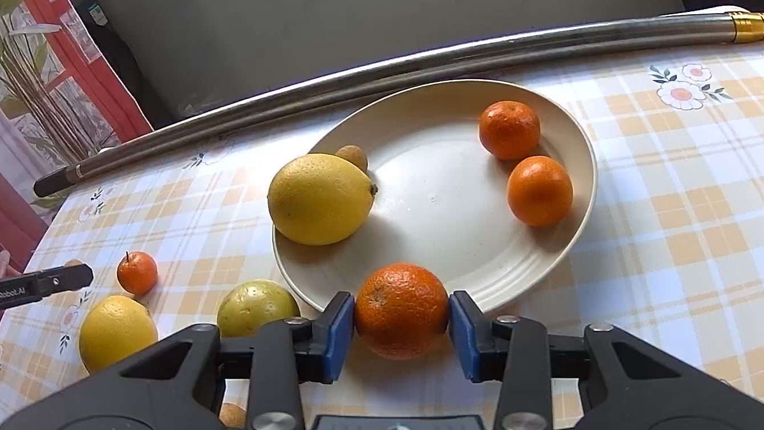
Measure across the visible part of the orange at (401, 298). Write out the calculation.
Real span ≈ 3.1 cm
Opposite edges: (401, 263), (401, 359)
Span in pixels = 359 - 263 = 96 px
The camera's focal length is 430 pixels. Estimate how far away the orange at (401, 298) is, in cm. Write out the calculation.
Depth = focal length * real span / span in pixels = 430 * 3.1 / 96 = 13.9 cm
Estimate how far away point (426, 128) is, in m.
0.31
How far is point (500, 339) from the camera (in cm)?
9.7
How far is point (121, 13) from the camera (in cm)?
128.2
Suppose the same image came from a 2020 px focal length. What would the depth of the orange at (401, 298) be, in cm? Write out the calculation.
Depth = focal length * real span / span in pixels = 2020 * 3.1 / 96 = 65.2 cm
